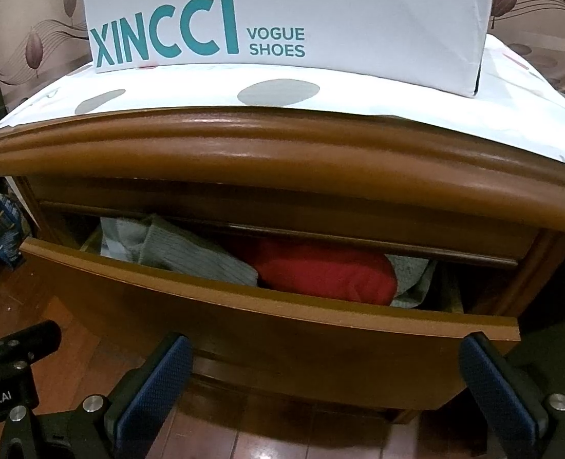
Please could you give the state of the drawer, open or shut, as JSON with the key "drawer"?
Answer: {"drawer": "open"}
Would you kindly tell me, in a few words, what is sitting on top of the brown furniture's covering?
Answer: A white XINCCI box
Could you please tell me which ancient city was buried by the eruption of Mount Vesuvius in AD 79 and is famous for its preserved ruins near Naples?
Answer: The city was Pompeii.
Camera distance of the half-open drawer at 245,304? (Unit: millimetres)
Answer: about 160 millimeters
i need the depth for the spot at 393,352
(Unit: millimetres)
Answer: about 157 millimeters
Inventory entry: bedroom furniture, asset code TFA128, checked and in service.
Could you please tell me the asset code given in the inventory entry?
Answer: TFA128
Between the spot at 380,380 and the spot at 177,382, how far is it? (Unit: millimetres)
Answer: about 149 millimeters
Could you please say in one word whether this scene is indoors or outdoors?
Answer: Indoors
